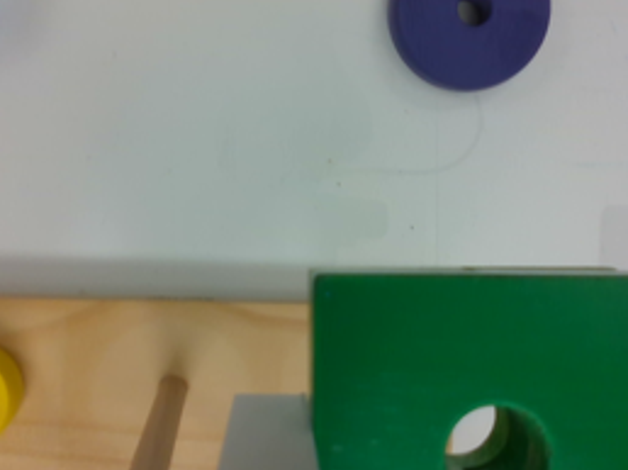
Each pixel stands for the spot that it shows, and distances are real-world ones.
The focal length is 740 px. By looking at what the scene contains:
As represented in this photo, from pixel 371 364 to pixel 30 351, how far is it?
11.17 inches

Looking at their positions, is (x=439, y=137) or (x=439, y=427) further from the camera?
(x=439, y=137)

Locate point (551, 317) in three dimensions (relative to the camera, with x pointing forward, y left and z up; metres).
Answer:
(0.112, -0.035, -0.012)

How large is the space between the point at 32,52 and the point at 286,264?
6.39 inches

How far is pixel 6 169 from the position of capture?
36.5 centimetres

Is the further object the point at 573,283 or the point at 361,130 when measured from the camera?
the point at 361,130

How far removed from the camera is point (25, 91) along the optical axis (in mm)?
363

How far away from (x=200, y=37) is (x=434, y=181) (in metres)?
0.138

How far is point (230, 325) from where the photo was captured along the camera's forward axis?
0.360 m

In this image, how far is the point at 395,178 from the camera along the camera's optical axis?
1.249 feet

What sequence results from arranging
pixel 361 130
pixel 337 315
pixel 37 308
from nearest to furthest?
1. pixel 337 315
2. pixel 37 308
3. pixel 361 130

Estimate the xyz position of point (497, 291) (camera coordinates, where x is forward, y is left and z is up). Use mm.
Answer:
(111, -27, -8)

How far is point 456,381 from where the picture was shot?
111 millimetres

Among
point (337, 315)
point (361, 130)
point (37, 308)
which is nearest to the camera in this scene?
point (337, 315)

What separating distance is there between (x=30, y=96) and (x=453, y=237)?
0.223 metres

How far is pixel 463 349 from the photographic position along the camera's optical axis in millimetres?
111

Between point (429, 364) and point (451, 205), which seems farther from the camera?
point (451, 205)

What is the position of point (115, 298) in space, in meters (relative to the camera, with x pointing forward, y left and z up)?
(0.356, 0.095, -0.030)

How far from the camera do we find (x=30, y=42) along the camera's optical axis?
1.185 feet

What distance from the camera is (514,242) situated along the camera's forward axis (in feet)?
1.273

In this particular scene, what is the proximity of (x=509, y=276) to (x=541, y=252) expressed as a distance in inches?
11.50

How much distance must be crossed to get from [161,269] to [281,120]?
0.096 m

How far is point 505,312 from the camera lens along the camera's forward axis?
0.111 meters
